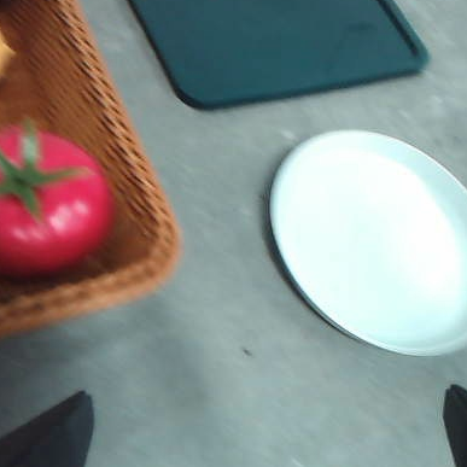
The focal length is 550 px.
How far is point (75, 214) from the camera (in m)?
0.272
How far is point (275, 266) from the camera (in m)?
0.385
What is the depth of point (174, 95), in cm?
42.3
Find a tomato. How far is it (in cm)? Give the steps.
Position in the image: (27, 205)
Endpoints: (4, 130), (46, 275)
Span in the image = sqrt((46 - 4)^2 + (275 - 130)^2) = 151 px
True span: about 7.5 cm
Depth = focal length * true span / span in the image = 550 * 7.5 / 151 = 27.3 cm
